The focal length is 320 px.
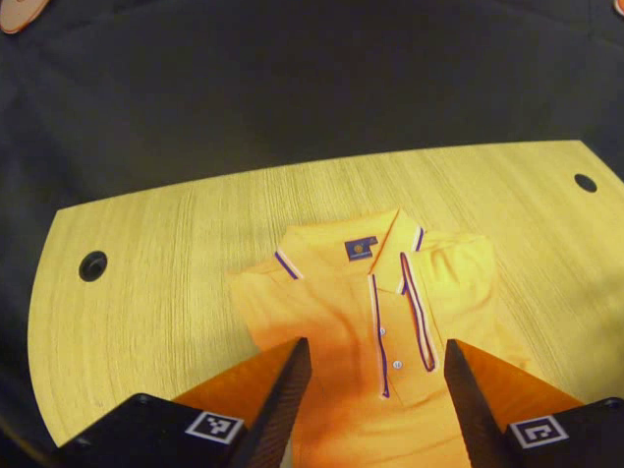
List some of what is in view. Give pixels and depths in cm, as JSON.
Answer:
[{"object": "wooden table", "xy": [165, 251], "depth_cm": 41.3}, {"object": "black cloth wall", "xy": [362, 74], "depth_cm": 33.4}, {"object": "orange polo shirt", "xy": [342, 290], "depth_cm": 34.1}]

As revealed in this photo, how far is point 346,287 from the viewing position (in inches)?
13.52

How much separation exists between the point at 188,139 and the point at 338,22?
0.871ft

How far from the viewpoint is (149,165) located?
1.452 feet

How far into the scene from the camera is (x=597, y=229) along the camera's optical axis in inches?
12.85

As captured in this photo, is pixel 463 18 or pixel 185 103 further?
pixel 185 103

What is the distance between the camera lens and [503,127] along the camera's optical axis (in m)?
0.431

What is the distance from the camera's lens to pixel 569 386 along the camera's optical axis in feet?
0.663

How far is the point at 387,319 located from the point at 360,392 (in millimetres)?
93

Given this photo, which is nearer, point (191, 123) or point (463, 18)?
point (463, 18)

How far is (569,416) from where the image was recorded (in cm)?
5.2

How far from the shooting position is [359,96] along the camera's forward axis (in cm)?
36.8

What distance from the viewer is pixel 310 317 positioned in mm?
323

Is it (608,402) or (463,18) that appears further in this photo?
(463,18)

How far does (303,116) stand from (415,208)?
20.9 centimetres

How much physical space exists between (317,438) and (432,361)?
0.140m

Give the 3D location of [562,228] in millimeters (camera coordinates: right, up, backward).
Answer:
(345, 4, -336)

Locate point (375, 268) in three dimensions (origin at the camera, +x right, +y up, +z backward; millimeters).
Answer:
(72, -46, -352)
